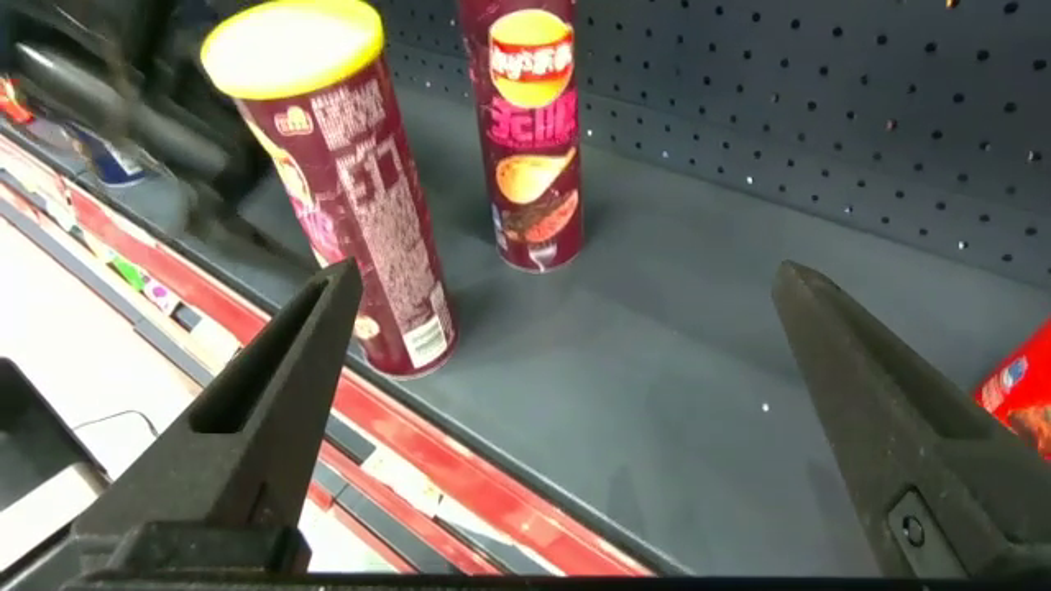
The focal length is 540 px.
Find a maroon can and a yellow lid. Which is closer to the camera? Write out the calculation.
Maroon can: at (516, 30), depth ≈ 25.9 cm
Yellow lid: at (289, 46), depth ≈ 19.5 cm
Comparison: 19.5 < 25.9
Closer to the camera: yellow lid
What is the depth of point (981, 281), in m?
0.359
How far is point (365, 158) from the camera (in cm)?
21.6
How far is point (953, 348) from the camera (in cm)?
32.6
